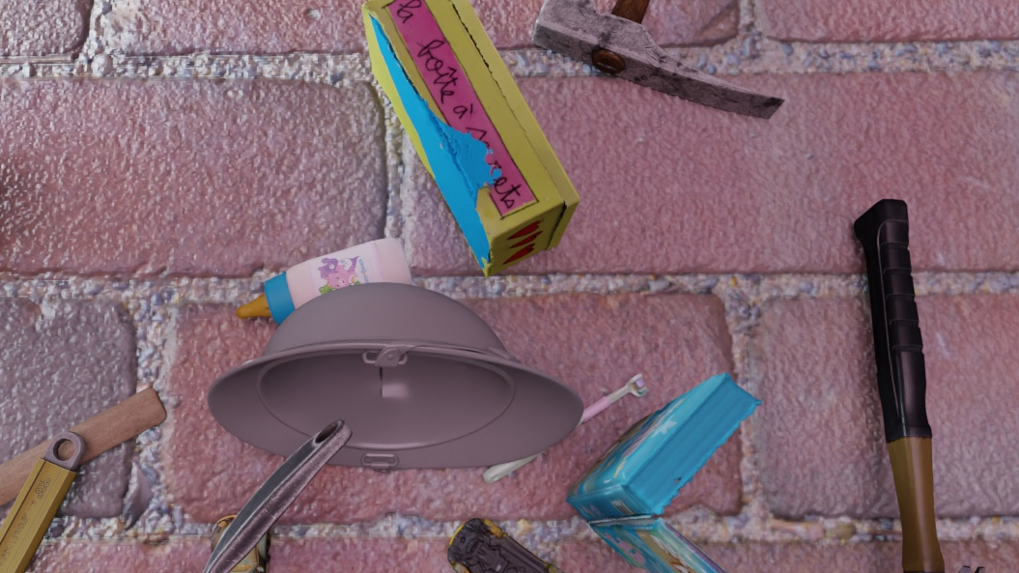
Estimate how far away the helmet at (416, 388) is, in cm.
67.1
